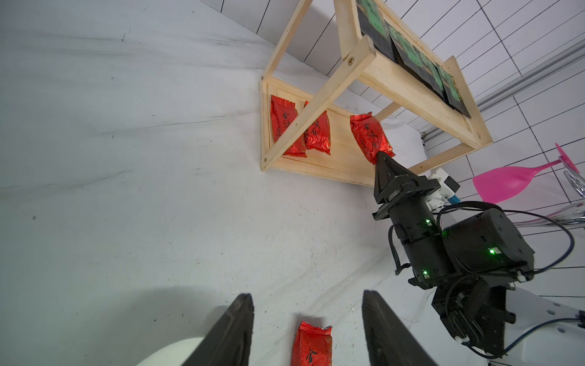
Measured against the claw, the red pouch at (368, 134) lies right.
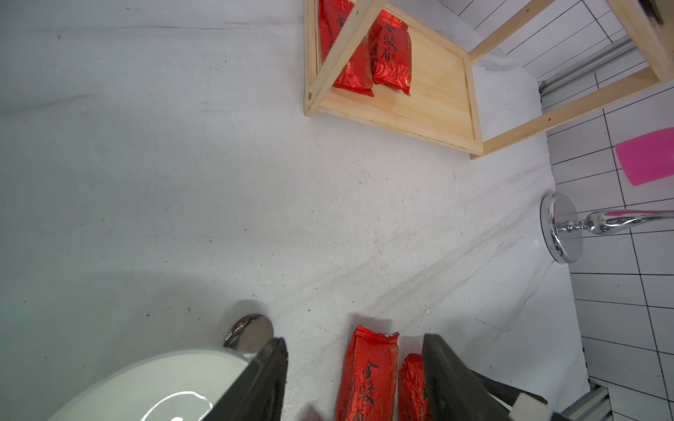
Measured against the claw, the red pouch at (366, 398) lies right.
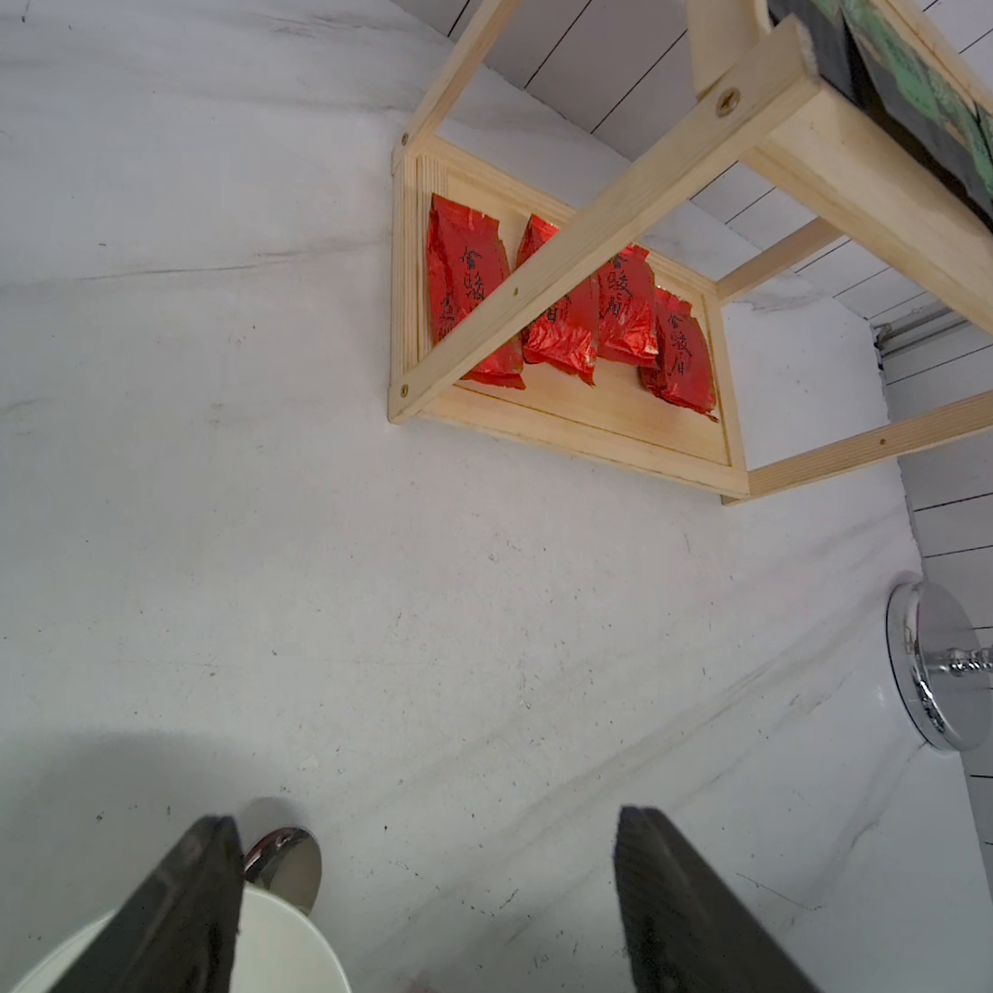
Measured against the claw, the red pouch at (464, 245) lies right.
